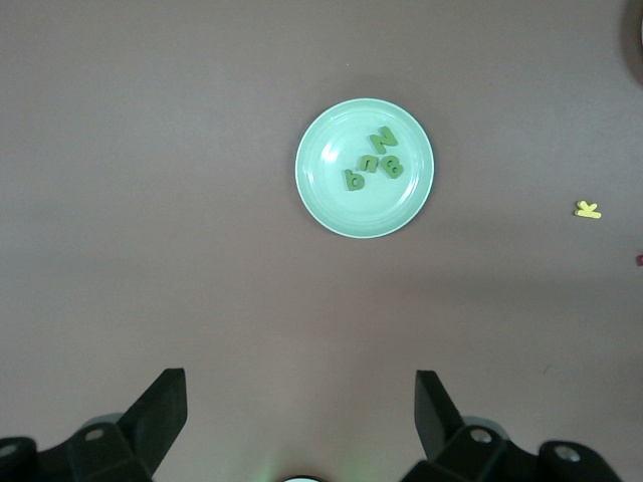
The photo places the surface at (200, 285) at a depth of 64.2 cm.
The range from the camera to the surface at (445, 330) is 62.5 cm.
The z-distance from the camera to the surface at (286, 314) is 64.0 cm.
